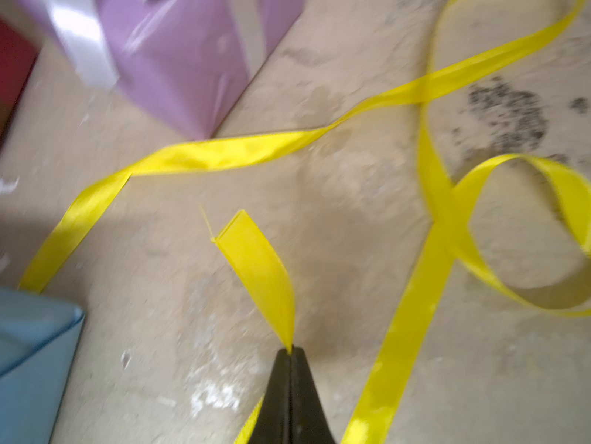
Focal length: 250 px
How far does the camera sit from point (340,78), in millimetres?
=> 192mm
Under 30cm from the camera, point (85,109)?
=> Yes
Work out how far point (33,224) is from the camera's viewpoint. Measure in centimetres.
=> 17.9cm
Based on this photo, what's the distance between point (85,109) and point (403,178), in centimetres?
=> 25.5cm
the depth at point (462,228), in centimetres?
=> 16.1cm
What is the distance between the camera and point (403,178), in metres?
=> 0.173m
